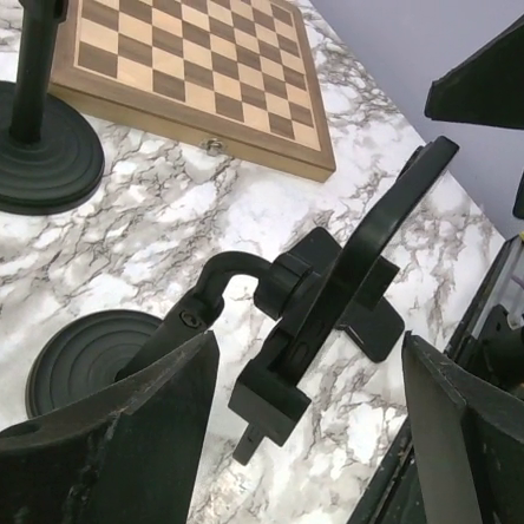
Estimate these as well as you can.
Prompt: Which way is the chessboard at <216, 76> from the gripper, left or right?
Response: left

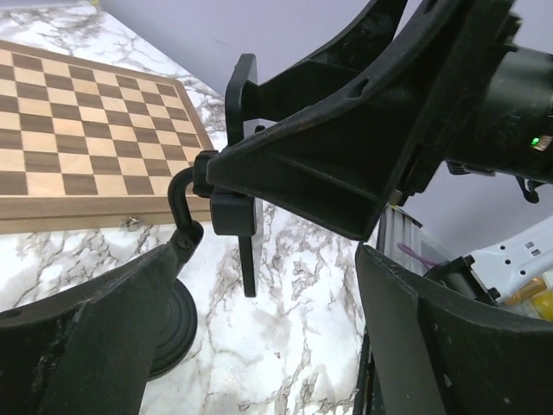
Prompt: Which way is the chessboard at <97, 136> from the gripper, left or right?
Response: left

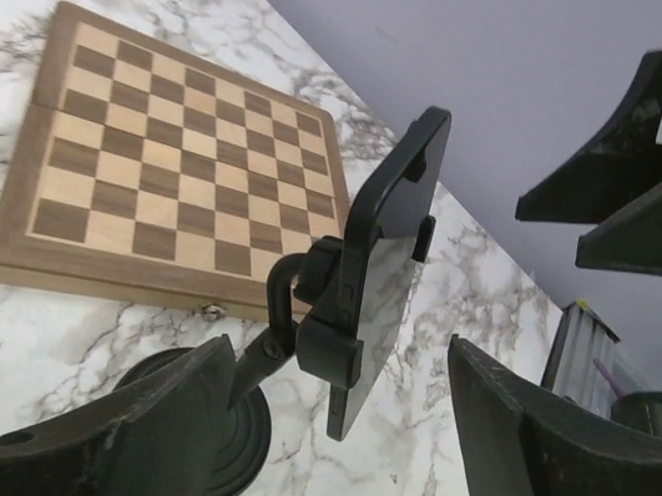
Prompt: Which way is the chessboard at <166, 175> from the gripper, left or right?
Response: left

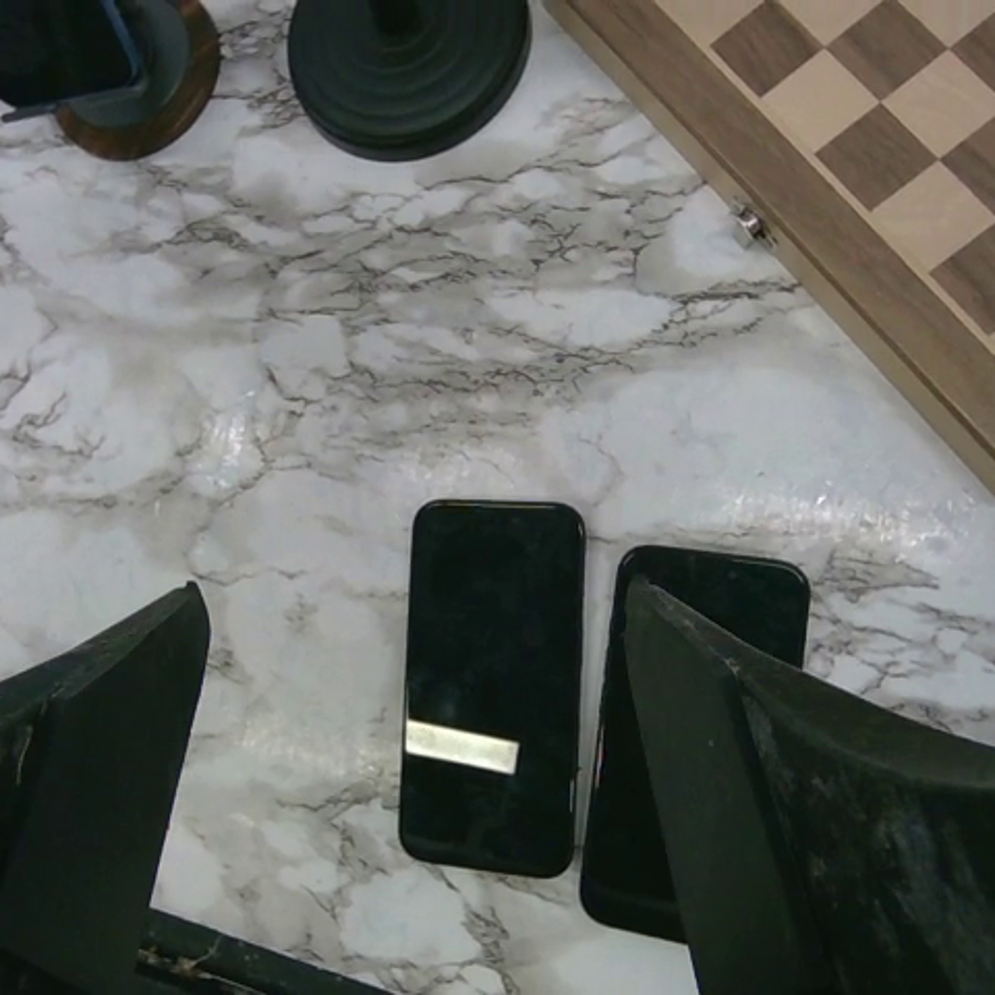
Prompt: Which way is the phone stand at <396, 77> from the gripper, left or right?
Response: left

